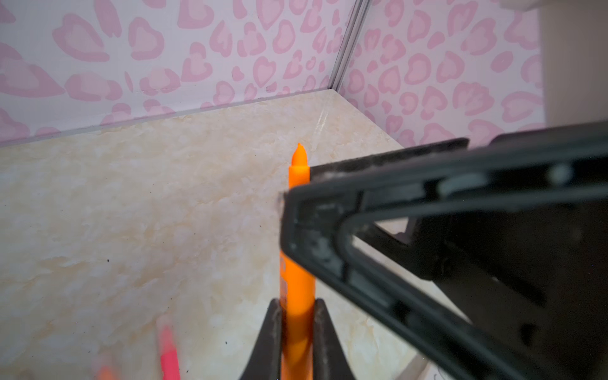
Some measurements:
The orange pen near <298, 294>: more than 7 inches from the lens or not?

no

Pixel <195, 213> or pixel <208, 38>: which one is farther away from the camera?

pixel <208, 38>

distance camera pixel <421, 25>
In inches, please. Digits only.

21.2

Measure how much further back pixel <51, 180> is relative to pixel <46, 249>. In inches, please. Digits only.

2.1

From where the camera stands, is pixel <126, 236> or pixel <289, 130> closer?

pixel <126, 236>

How much distance lies between pixel <289, 130> and pixel <421, 25>, point to point? In inches, please. Digits only.

16.5

